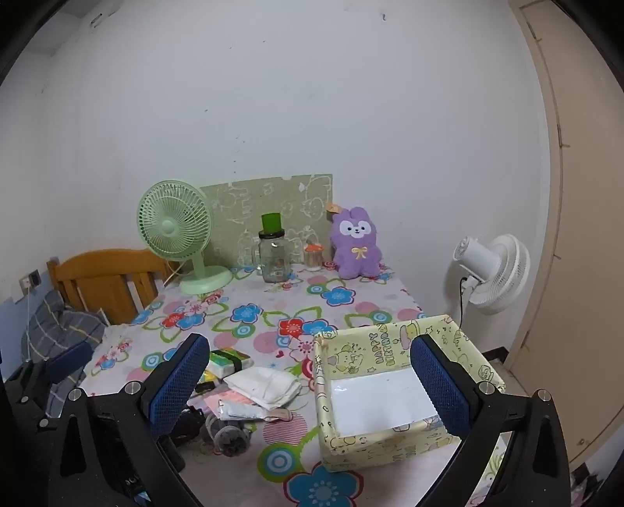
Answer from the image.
the box at (390, 394) depth (from camera) = 28.5 centimeters
pixel (312, 241) observed depth = 76.9 centimeters
pixel (401, 85) z distance from camera = 57.1 centimeters
